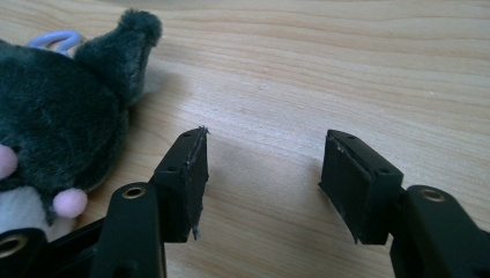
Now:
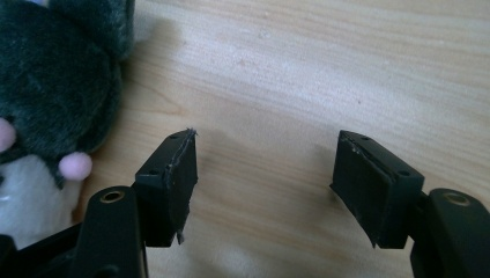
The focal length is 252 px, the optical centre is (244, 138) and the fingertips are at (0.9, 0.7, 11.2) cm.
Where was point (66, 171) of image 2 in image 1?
[59, 206]
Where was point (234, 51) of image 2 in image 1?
[235, 101]
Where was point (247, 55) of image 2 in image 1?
[248, 104]
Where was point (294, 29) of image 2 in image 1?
[291, 82]
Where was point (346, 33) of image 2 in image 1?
[340, 85]
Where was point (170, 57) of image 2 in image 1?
[176, 105]
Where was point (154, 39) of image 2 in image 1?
[162, 91]
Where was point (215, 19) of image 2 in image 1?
[219, 74]
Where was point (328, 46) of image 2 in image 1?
[324, 97]
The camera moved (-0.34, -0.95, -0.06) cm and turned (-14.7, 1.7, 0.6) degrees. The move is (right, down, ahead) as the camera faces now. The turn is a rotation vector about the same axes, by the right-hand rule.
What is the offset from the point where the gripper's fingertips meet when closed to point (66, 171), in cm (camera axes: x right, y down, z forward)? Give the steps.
In image 1: (59, 206)
Lens distortion: small
Without the rotation = (59, 206) rotated by (14.7, -1.7, -0.6) degrees = (55, 142)
Shift in y = 142 - 171 = -29 px
Pixels from centre = 142 - 138 = 4 px
Depth = (focal length * move down - pixels from centre * move ahead) / shift = (252 * (-0.95) - 4 * (-0.06)) / (-29) = (-239.4 - (-0.24)) / (-29) = -239.16 / (-29) = 8.2 cm
Right of the camera = (x - centre x) * depth / focal length = (66 - 244) * 8.2 / 252 = -5.8 cm
Down from the camera = (y - centre y) * depth / focal length = (171 - 138) * 8.2 / 252 = 1.1 cm
From the fingertips = (right, down, depth) - fingertips = (-5.8, 1.1, 8.2) - (0.9, 0.7, 11.2) = (-6.7, 0.4, -3.0) cm
Between the fingers? no
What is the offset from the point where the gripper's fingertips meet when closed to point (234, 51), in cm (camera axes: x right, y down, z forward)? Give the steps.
In image 1: (235, 101)
Lens distortion: small
Without the rotation = (235, 101) rotated by (14.7, -1.7, -0.6) degrees = (226, 31)
Shift in y = 31 - 51 = -20 px
Pixels from centre = 31 - 138 = -107 px
Depth = (focal length * move down - pixels from centre * move ahead) / shift = (252 * (-0.95) - (-107) * (-0.06)) / (-20) = (-239.4 - 6.42) / (-20) = -245.82 / (-20) = 12.3 cm
Right of the camera = (x - centre x) * depth / focal length = (234 - 244) * 12.3 / 252 = -0.5 cm
Down from the camera = (y - centre y) * depth / focal length = (51 - 138) * 12.3 / 252 = -4.2 cm
From the fingertips = (right, down, depth) - fingertips = (-0.5, -4.2, 12.3) - (0.9, 0.7, 11.2) = (-1.4, -4.9, 1.1) cm
Between the fingers? no
